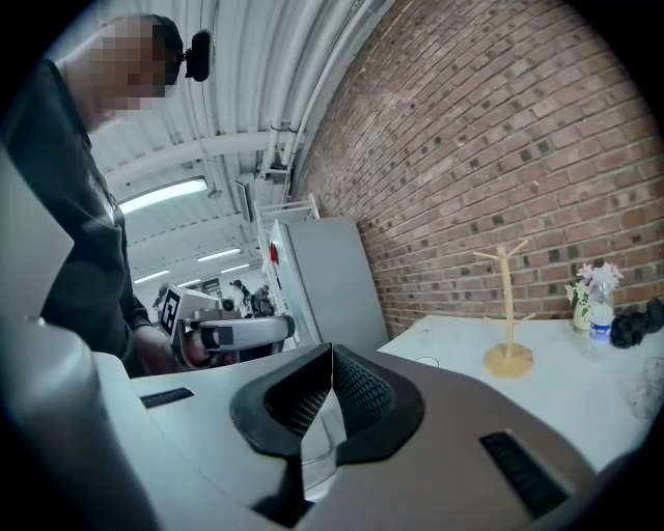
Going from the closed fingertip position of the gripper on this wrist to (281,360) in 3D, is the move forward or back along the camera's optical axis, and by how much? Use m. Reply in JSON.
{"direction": "back", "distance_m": 0.023}

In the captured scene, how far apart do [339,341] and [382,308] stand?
1.509ft

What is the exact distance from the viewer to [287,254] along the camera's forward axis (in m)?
0.86

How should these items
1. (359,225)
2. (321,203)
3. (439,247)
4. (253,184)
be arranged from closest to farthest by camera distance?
(439,247)
(359,225)
(321,203)
(253,184)

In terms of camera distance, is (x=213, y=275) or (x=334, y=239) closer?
(x=334, y=239)

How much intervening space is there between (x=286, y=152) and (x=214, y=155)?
2.689ft

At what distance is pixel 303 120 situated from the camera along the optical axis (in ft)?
3.63

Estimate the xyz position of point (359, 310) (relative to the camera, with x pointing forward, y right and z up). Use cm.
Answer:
(101.5, 18.7, -29.6)

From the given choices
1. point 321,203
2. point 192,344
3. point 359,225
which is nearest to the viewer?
point 192,344

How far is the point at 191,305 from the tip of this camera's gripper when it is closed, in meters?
0.17

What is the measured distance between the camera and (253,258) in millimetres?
3688

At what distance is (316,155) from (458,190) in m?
1.43

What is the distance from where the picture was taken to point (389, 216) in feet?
2.98

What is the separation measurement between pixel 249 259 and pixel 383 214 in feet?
11.75

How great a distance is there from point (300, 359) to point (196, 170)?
263.1 centimetres

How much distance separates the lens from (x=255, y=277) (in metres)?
3.48

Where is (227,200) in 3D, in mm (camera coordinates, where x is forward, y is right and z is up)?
(2512, -1932, 1223)

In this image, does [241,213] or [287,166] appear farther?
[241,213]

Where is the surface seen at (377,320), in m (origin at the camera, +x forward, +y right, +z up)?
(1.067, 0.326, -0.392)

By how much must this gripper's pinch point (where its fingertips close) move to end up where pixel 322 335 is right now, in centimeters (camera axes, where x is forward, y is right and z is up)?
(76.5, -4.6, -35.1)

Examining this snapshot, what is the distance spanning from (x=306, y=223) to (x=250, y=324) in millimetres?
866

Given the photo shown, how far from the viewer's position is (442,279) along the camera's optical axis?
2.292ft

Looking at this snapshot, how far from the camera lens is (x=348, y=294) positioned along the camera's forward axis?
1.00m

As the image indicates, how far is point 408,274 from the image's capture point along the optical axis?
89.3cm

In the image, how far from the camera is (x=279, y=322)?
155mm

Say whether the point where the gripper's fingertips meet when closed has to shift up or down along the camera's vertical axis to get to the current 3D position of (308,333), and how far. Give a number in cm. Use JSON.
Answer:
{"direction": "down", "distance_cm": 33.4}

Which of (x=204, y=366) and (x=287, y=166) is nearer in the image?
(x=204, y=366)
